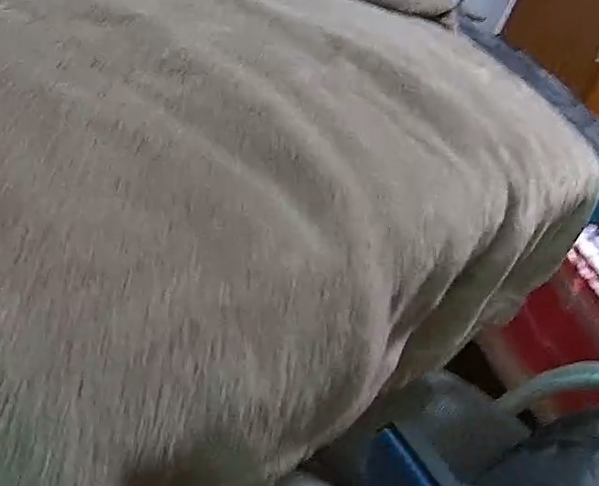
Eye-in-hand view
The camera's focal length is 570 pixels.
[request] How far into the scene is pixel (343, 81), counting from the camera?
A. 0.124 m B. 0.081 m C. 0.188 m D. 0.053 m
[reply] C
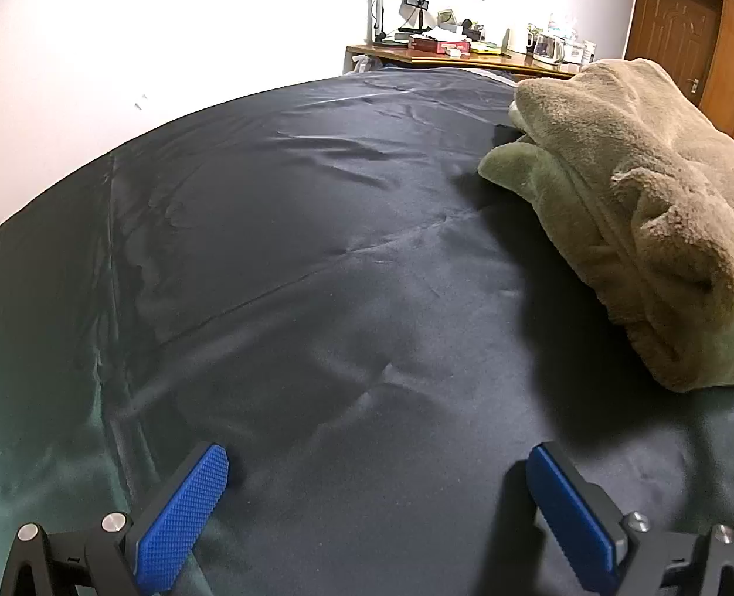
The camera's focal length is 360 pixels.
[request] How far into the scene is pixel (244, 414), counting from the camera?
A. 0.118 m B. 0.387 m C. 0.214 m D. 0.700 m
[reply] A
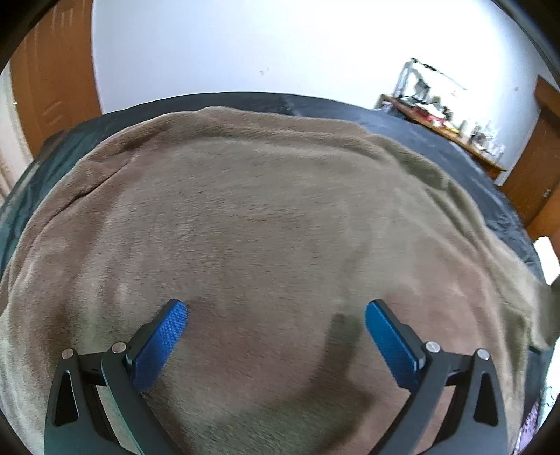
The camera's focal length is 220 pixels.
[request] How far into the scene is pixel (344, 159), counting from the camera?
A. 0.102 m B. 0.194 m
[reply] B
